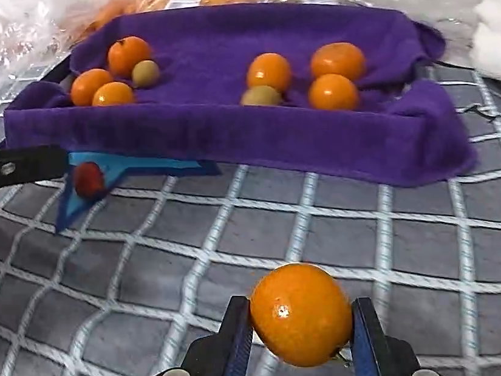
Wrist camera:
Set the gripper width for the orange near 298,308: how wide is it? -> ~28 millimetres
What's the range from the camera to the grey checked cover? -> ~167 millimetres
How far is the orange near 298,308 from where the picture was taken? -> ~103 millimetres
